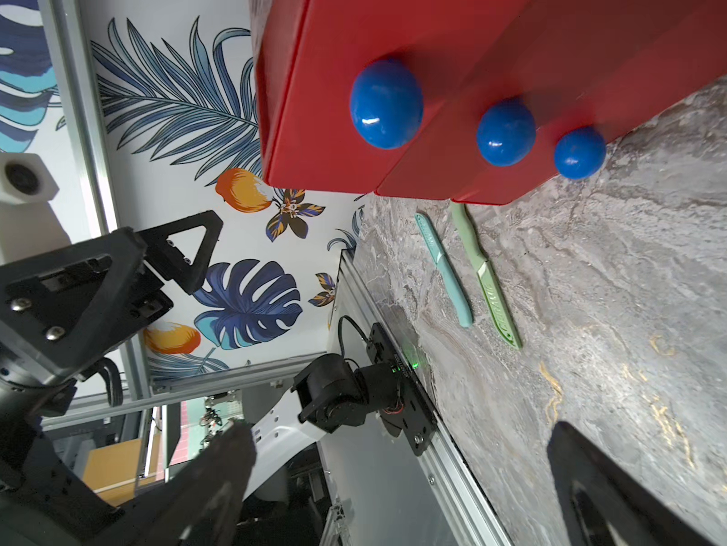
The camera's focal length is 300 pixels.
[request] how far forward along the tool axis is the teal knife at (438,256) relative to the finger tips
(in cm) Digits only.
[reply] 29.1
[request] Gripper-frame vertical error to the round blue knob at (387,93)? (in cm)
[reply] up by 9.1
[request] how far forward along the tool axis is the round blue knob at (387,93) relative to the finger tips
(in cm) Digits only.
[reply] 6.9
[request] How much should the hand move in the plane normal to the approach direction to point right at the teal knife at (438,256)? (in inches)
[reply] right by 1.7 and down by 2.9
